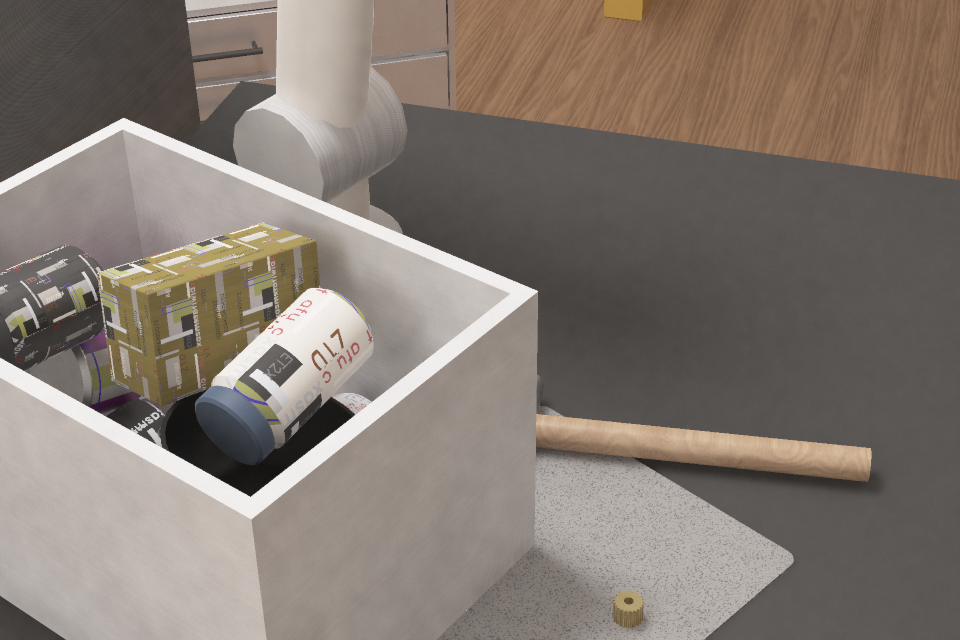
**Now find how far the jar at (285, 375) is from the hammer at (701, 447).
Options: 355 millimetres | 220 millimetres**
355 millimetres

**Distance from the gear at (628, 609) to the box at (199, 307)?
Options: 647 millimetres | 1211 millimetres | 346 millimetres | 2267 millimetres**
346 millimetres

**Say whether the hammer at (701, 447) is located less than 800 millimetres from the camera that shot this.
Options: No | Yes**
No

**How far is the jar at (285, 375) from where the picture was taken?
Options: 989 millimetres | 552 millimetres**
989 millimetres

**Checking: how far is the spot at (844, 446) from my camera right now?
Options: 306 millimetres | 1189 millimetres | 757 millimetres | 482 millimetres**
1189 millimetres

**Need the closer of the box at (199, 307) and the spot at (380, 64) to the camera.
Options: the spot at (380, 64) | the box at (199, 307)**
the box at (199, 307)

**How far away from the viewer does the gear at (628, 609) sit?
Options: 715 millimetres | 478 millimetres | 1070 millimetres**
1070 millimetres

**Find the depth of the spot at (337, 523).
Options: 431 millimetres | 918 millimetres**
918 millimetres

